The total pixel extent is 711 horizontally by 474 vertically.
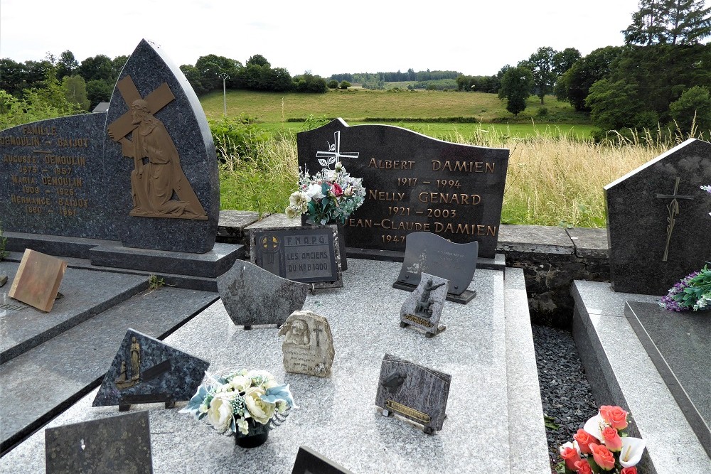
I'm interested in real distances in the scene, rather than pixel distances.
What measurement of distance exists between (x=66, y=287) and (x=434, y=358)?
3249 mm

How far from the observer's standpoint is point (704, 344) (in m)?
2.92

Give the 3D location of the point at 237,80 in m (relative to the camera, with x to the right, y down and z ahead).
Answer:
(-6.06, -8.06, 24.52)

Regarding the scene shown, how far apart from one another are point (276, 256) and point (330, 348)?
1419 millimetres

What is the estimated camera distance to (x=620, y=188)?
3.81 meters

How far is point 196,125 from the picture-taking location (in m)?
4.18

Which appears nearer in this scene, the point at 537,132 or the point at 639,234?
the point at 639,234

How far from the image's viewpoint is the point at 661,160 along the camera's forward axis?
12.2 feet

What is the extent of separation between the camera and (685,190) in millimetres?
3715

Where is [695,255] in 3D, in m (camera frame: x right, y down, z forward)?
(2.73, 0.15, 3.83)

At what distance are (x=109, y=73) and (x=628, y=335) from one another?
20573mm

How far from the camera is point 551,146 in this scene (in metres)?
7.24

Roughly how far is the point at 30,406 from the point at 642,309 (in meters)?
3.96

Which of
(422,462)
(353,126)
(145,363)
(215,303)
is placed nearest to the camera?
(422,462)

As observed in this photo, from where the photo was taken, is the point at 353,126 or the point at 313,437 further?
the point at 353,126

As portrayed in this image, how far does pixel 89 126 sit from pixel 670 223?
5.33m

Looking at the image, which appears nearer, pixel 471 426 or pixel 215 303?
pixel 471 426

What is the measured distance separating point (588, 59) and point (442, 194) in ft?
52.1

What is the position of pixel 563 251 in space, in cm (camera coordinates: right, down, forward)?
(187, 13, 429)

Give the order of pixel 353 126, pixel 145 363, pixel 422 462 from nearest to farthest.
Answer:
pixel 422 462 < pixel 145 363 < pixel 353 126

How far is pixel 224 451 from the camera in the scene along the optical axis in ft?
6.60

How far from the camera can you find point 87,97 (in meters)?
17.5

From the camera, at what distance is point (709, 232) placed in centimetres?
377
